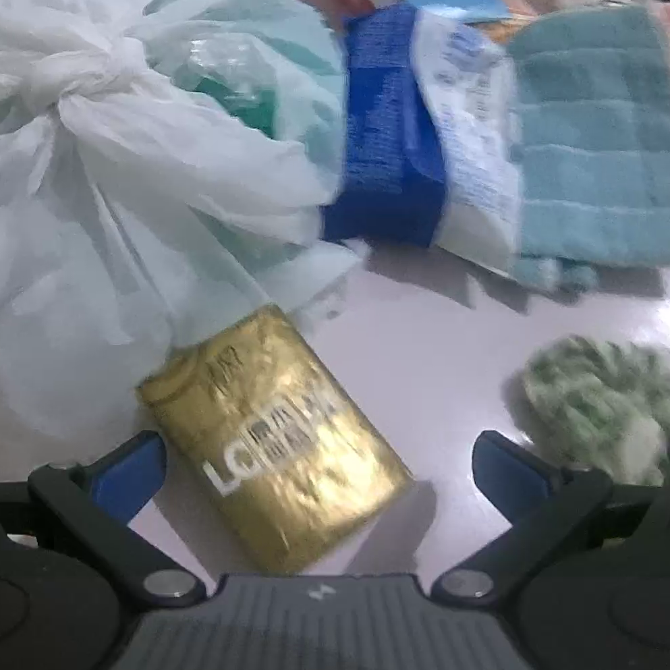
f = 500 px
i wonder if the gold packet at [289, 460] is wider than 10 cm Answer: nope
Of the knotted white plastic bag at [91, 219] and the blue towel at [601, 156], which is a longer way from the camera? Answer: The blue towel is further.
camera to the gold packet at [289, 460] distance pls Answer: 13.8 cm or so.
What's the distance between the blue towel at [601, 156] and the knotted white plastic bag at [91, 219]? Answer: Around 22.0 cm, point to point.
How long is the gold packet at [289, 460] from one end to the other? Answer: About 7.0 cm.
